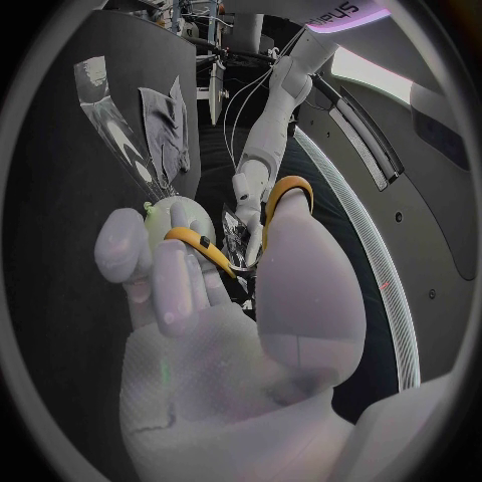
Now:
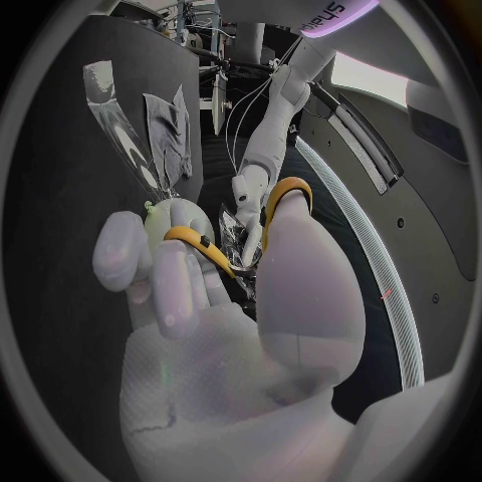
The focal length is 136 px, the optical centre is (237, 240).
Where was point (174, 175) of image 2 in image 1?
[172, 170]
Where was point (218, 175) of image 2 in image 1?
[215, 166]
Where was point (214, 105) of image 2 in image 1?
[211, 95]
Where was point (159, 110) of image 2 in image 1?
[155, 104]
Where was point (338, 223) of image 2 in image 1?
[337, 215]
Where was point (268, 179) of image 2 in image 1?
[268, 175]
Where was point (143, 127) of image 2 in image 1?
[139, 122]
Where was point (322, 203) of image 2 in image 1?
[321, 194]
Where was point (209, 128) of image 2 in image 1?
[206, 117]
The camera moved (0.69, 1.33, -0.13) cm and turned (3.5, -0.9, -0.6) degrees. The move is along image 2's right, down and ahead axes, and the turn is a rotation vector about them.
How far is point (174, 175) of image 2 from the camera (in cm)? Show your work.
Same point in image 1: (172, 170)
Lens distortion: too large to triangulate
Estimated depth ≈ 38.6 cm
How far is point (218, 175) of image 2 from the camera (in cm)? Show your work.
Same point in image 1: (215, 166)
Lens distortion: too large to triangulate
Estimated depth ≈ 148.1 cm
